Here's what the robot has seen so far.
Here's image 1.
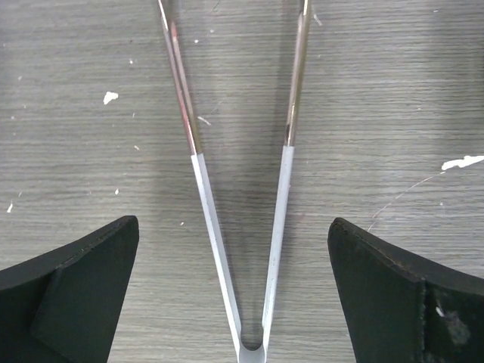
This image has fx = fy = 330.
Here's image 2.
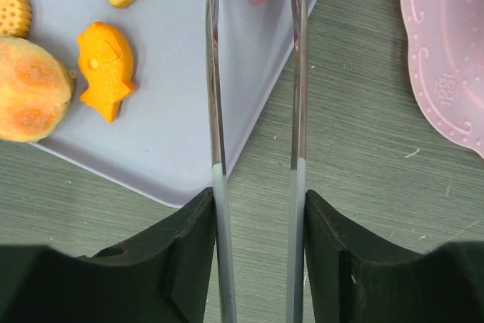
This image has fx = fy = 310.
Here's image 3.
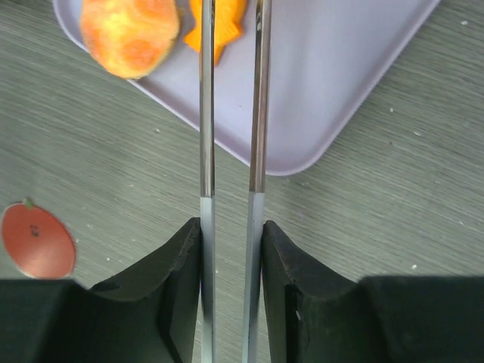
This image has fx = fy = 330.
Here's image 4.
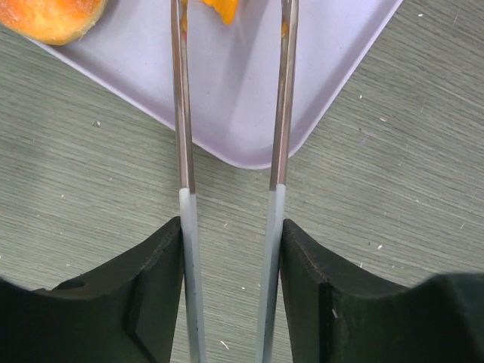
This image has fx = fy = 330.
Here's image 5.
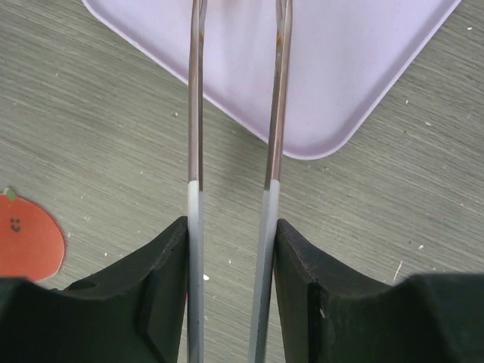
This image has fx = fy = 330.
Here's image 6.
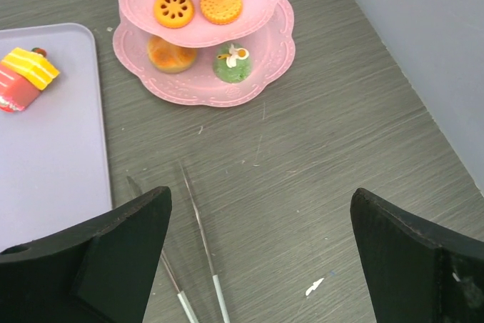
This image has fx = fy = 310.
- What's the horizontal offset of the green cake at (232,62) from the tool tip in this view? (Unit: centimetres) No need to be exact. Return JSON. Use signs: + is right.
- {"right_cm": -4}
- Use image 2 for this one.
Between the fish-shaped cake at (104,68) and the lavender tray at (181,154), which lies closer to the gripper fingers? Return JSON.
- {"value": "lavender tray"}
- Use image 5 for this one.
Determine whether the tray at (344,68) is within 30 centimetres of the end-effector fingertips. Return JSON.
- {"value": true}
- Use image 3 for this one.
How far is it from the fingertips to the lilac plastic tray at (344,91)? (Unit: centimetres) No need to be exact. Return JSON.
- {"value_cm": 12}
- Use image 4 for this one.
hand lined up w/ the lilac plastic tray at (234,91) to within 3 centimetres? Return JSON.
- {"value": true}
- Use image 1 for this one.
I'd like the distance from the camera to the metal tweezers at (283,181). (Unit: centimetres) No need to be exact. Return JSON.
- {"value_cm": 22}
